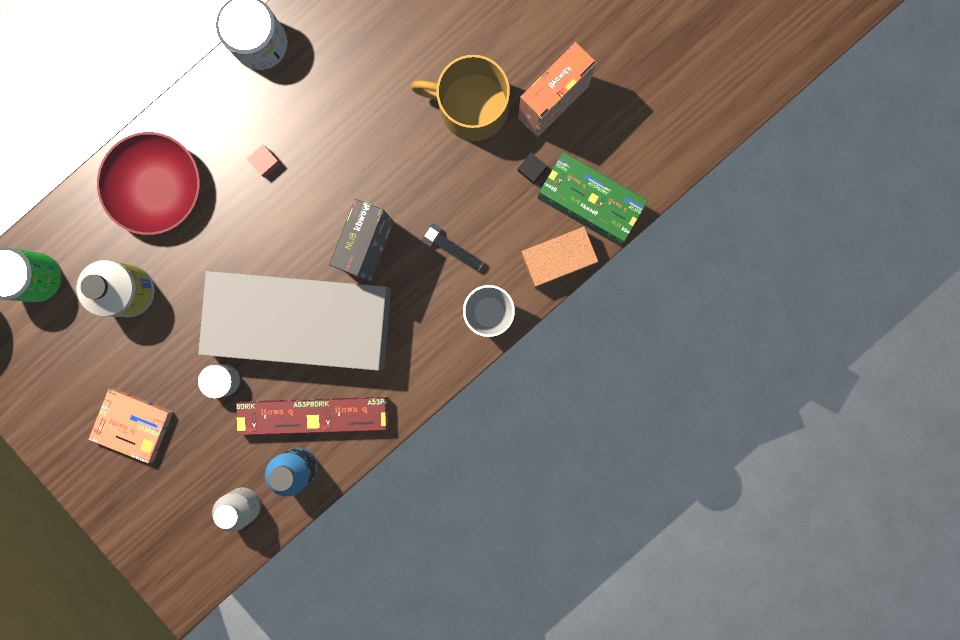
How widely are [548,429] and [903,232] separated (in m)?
0.79

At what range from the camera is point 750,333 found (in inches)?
102.76

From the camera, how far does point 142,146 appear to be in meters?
1.77

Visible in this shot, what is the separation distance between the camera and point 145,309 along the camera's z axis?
1.78 meters

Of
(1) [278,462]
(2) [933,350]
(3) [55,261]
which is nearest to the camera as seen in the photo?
(1) [278,462]

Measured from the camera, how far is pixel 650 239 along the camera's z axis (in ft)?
8.58

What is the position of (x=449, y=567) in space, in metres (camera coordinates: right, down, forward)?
(-0.059, 0.482, 2.612)

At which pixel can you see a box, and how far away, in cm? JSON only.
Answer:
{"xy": [294, 320], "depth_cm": 170.5}

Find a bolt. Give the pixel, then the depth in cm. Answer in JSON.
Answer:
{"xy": [449, 246], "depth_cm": 176.7}

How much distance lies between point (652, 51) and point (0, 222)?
1.46 meters

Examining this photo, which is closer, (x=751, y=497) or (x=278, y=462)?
(x=278, y=462)

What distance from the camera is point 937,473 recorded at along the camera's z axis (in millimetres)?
2602

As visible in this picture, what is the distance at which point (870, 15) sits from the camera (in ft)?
5.84

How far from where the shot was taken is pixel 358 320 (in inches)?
67.07

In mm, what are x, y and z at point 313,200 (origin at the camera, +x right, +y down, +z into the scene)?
(-222, -159, 1788)

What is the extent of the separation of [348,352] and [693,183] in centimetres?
50.9

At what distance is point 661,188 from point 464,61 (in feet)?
1.03

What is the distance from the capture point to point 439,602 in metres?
2.61

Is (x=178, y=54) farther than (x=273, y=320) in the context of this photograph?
Yes
